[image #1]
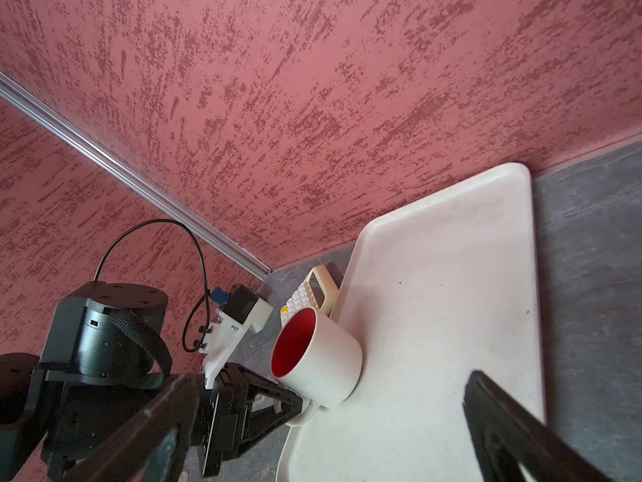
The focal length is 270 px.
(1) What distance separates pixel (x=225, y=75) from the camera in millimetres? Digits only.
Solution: 378
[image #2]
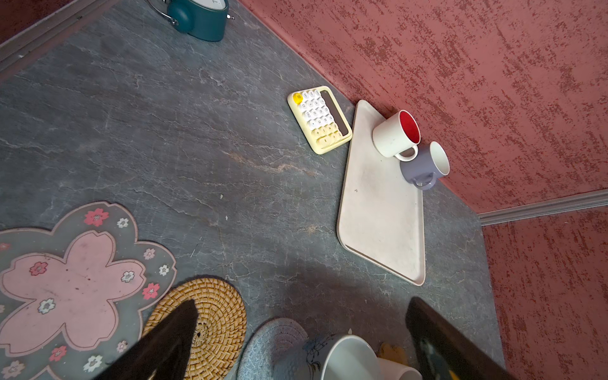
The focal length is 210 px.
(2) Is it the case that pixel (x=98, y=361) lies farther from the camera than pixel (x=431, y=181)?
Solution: no
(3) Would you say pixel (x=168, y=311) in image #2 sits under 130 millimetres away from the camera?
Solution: no
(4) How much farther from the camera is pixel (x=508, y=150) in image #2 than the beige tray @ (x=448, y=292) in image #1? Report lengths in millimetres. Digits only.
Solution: 294
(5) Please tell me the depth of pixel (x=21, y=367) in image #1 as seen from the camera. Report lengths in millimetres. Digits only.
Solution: 233
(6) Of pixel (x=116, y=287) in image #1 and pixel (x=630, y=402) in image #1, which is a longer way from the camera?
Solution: pixel (x=116, y=287) in image #1
